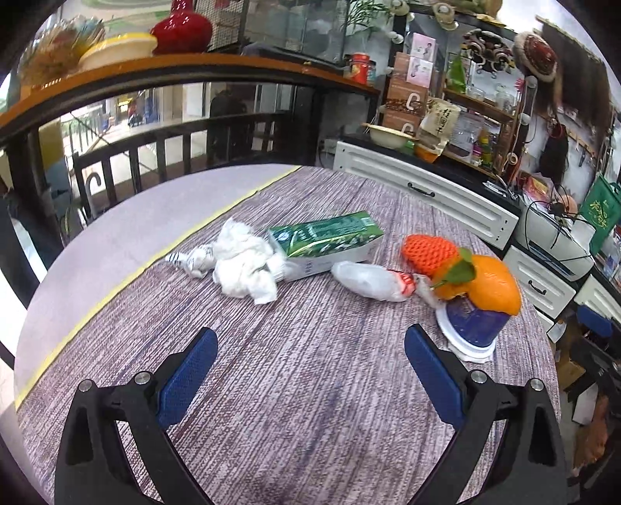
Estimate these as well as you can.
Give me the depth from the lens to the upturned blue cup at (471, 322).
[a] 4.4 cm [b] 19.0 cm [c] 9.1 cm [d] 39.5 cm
[b] 19.0 cm
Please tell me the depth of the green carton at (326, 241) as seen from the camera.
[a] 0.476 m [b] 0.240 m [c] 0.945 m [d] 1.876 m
[b] 0.240 m
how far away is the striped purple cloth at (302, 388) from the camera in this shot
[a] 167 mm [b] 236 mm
[a] 167 mm
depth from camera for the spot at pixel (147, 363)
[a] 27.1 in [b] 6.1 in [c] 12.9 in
[b] 6.1 in
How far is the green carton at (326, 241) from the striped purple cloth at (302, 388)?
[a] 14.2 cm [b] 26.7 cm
[a] 14.2 cm
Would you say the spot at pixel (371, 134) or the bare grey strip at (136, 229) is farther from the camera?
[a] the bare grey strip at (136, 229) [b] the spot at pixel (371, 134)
[b] the spot at pixel (371, 134)
